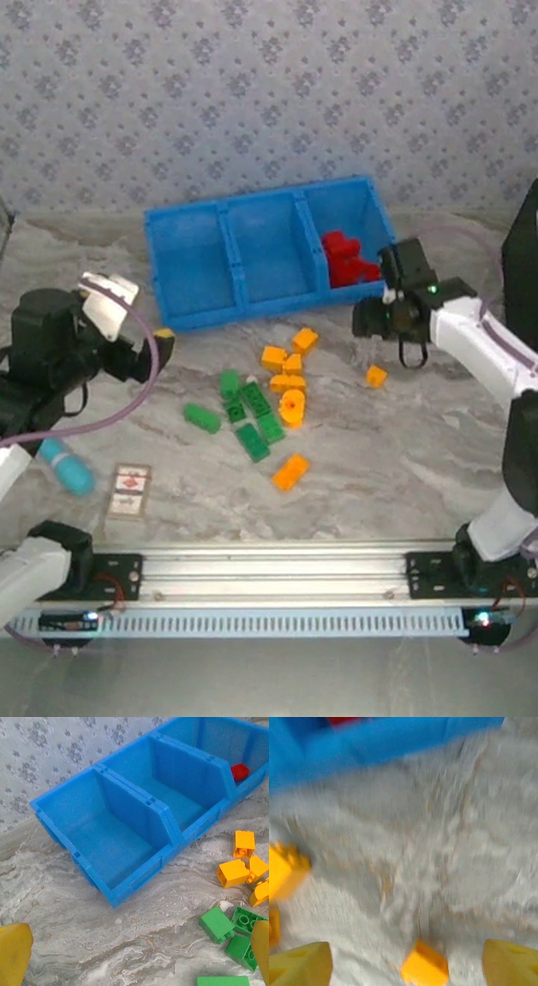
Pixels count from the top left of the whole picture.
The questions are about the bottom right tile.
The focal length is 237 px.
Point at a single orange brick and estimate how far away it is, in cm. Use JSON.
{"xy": [423, 974], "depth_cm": 17.0}
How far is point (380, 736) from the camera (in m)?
0.153
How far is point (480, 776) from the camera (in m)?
0.199
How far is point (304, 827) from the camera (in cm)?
21.8
